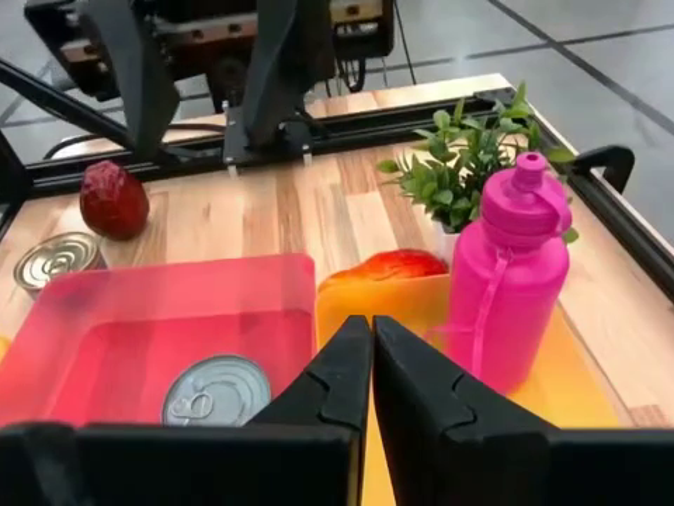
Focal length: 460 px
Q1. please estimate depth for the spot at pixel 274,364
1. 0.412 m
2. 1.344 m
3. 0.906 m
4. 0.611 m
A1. 1

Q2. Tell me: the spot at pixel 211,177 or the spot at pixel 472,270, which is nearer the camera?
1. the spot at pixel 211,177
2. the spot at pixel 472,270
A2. 2

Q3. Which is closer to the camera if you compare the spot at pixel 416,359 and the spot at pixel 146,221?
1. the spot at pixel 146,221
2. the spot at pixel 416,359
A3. 2

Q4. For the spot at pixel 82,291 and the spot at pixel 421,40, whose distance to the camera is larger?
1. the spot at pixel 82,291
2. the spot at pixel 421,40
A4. 2

